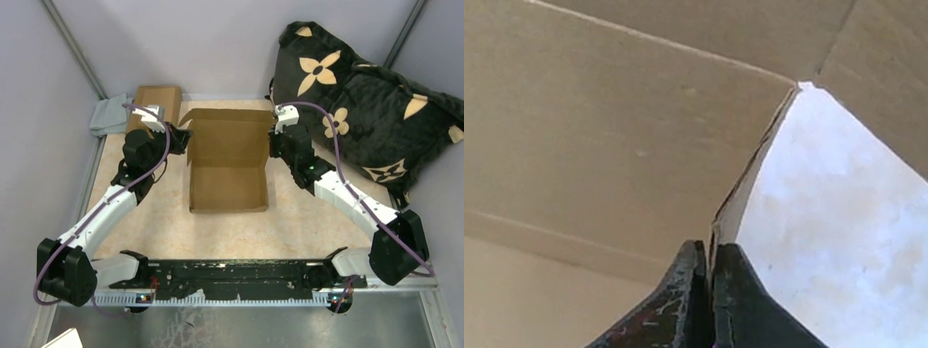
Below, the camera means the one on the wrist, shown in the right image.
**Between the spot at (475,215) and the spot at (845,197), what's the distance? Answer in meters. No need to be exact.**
0.20

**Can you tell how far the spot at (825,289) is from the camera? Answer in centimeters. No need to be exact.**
34

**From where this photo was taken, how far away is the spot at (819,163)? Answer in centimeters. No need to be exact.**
37

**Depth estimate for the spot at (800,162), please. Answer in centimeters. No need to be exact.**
37

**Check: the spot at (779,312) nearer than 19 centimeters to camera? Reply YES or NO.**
YES

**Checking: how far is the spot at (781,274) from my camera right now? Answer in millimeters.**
348

